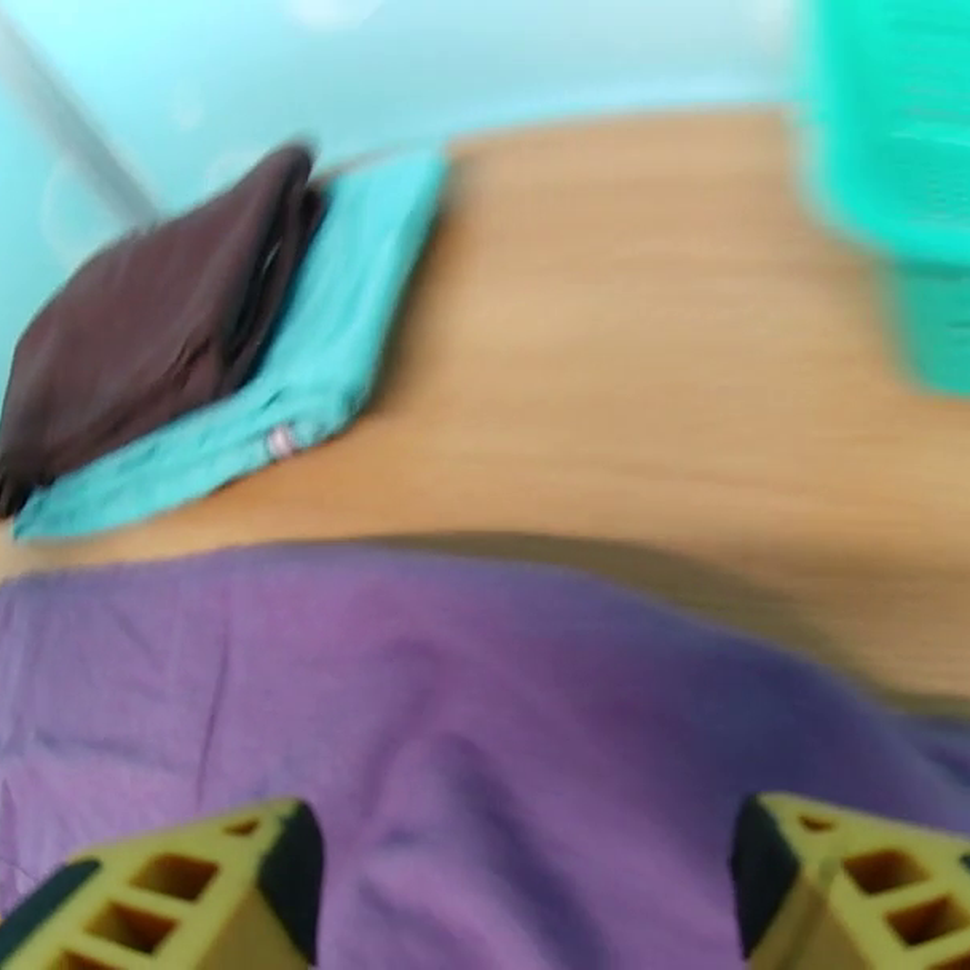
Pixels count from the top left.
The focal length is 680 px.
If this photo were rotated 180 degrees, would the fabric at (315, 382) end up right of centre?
Yes.
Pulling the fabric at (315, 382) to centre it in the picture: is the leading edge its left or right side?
Right.
